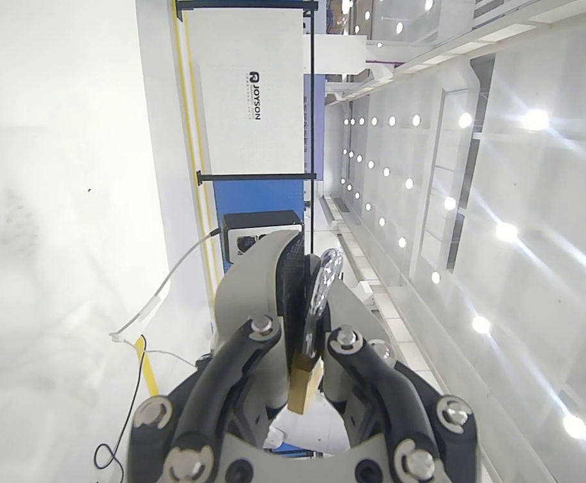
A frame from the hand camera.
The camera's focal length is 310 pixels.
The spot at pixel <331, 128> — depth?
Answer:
The depth is 9.020 m.
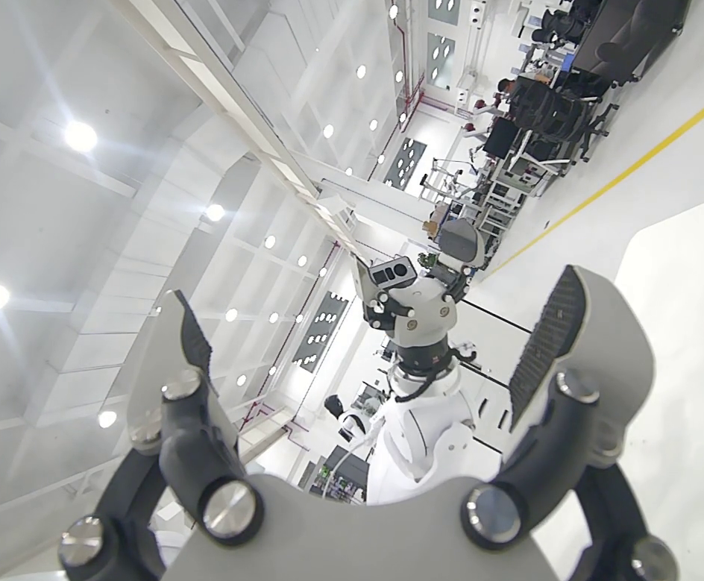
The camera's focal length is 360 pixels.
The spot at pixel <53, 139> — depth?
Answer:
The depth is 2.720 m.
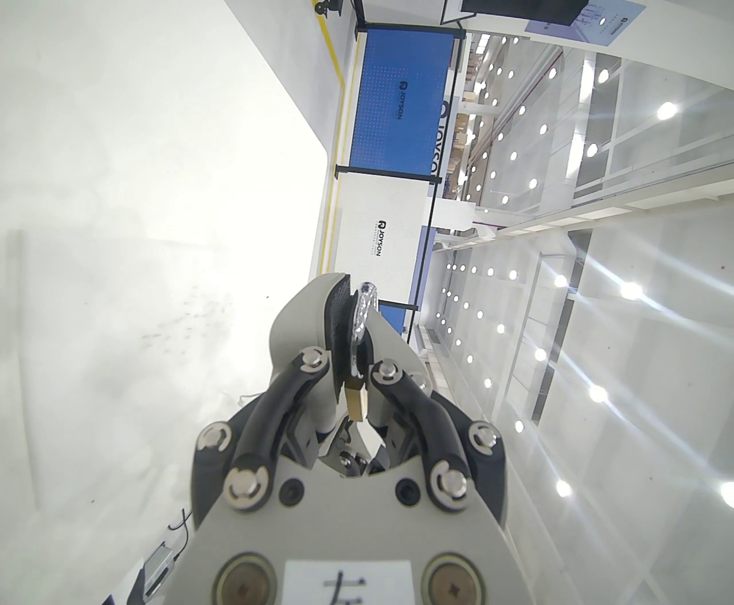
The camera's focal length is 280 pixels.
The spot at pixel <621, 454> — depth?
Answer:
The depth is 3.671 m.
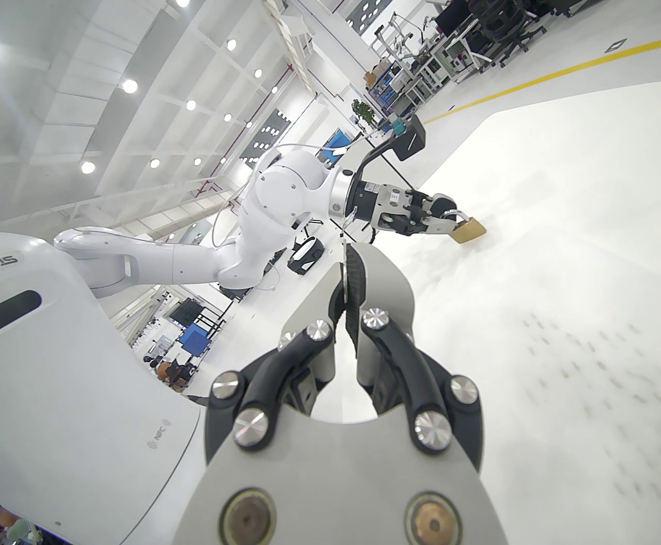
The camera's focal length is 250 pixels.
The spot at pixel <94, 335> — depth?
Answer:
The depth is 0.307 m.
